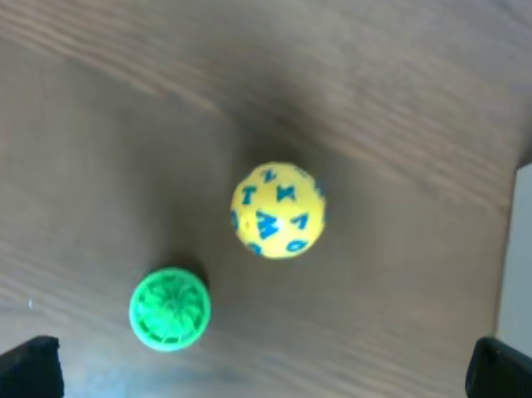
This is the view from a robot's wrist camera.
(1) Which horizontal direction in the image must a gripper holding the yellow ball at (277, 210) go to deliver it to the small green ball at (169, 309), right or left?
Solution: left
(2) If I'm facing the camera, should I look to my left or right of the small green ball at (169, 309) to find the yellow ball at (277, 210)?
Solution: left
